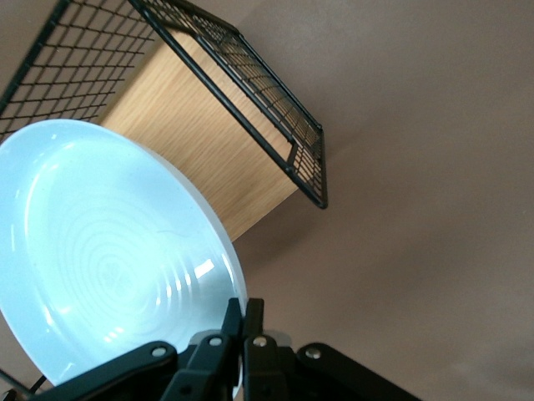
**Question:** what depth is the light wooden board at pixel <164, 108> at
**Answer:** 0.258 m

